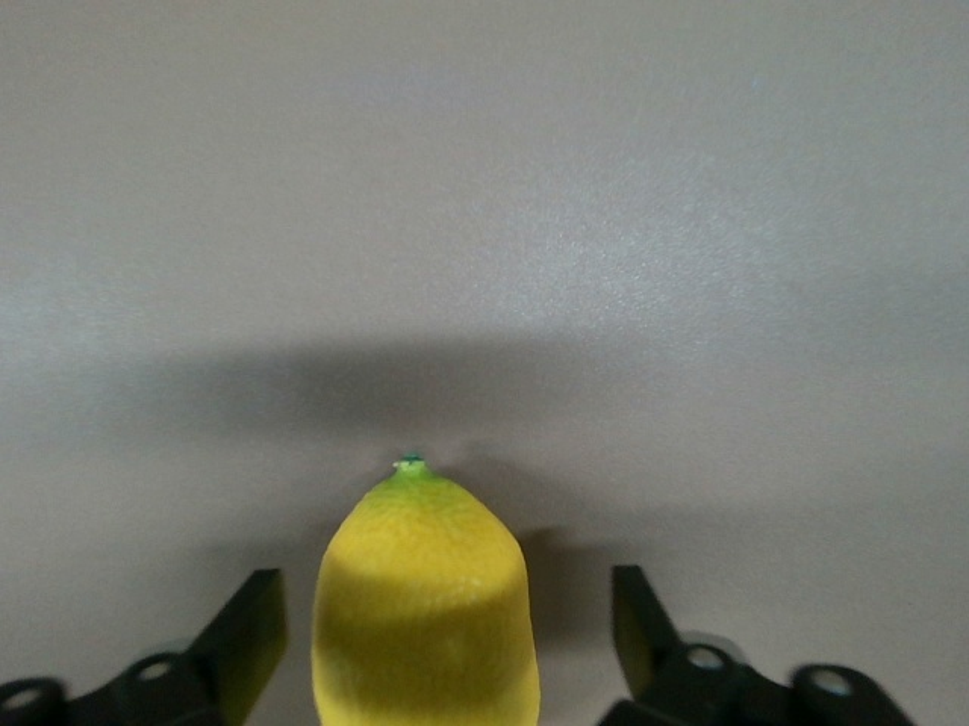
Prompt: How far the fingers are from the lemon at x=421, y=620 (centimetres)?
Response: 3.2 cm.

